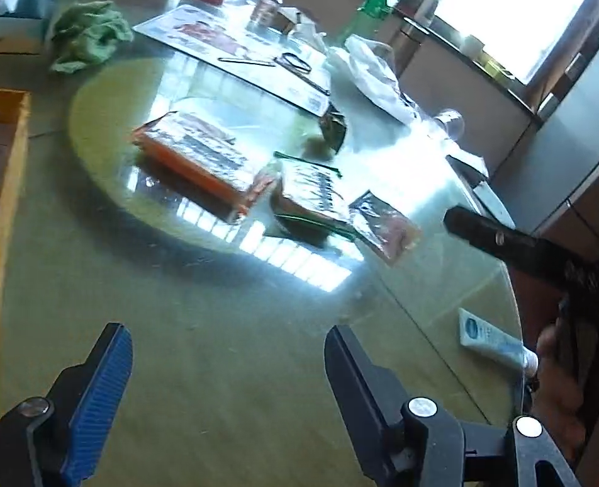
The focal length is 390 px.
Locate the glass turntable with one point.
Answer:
(107, 156)

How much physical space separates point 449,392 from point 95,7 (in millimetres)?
602

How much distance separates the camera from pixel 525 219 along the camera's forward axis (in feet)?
4.70

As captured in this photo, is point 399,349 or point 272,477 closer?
point 272,477

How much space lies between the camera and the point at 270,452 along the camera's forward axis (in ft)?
0.82

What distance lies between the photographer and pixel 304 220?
1.205 feet

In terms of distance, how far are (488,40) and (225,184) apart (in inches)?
68.48

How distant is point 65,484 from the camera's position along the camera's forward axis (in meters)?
0.06

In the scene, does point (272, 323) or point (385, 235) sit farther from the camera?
point (385, 235)

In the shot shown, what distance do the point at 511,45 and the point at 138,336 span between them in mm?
1943

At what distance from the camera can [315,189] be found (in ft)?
1.27

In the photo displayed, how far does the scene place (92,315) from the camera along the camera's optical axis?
24.3 centimetres

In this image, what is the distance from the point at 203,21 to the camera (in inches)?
23.68

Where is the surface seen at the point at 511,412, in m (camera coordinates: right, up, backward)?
(0.275, -0.208, -0.403)

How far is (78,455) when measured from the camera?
0.06 meters

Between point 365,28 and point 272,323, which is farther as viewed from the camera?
point 365,28

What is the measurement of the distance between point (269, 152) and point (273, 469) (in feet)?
1.06

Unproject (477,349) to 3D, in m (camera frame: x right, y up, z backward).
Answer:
(0.223, -0.128, -0.430)
